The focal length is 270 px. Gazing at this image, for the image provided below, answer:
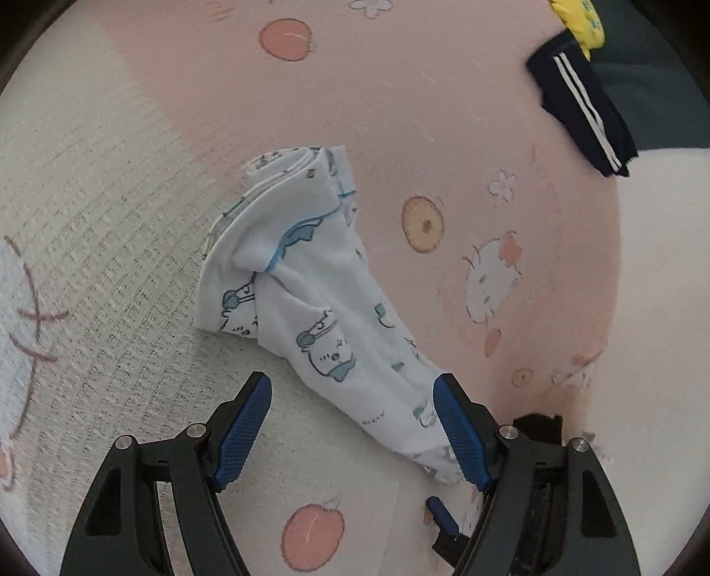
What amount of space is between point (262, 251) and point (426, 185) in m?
0.239

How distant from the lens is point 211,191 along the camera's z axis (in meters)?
0.138

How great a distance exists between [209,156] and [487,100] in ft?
1.088

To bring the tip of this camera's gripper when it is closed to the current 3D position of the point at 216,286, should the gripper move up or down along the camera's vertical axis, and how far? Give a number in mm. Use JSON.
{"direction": "up", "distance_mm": 42}

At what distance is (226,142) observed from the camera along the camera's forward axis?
0.152 meters

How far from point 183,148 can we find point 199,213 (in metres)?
0.048

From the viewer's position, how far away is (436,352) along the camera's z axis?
12.86 inches

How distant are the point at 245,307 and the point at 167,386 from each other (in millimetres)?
55

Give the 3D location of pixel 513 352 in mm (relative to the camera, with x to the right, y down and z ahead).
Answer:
(380, 122, 559)

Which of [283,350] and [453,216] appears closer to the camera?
[283,350]

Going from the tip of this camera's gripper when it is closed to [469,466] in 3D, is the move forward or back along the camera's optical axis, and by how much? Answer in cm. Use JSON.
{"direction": "back", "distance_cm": 5.9}

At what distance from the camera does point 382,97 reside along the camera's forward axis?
24.0 cm

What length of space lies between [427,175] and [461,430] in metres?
0.284

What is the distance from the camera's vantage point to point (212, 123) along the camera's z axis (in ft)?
0.469

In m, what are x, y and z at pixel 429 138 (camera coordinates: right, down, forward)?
(0.090, -0.190, 0.270)

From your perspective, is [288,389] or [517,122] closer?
[288,389]

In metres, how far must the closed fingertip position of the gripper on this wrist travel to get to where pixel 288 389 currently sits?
0.052

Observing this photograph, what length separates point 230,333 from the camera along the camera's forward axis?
0.443ft

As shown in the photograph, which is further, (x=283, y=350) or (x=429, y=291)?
(x=429, y=291)

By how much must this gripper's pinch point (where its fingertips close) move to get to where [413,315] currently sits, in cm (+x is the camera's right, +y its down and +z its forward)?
(6.8, -1.9, 16.3)

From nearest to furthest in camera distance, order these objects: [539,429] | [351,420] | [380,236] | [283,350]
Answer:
[283,350] < [351,420] < [380,236] < [539,429]

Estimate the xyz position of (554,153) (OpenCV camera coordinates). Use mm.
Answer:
(311, -226, 288)

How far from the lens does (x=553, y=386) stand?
617 millimetres

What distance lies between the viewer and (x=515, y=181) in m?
0.316

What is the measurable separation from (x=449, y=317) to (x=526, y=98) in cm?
34.4

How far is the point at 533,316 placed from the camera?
1.668 ft

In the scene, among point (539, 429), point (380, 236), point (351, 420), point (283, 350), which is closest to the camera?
point (283, 350)
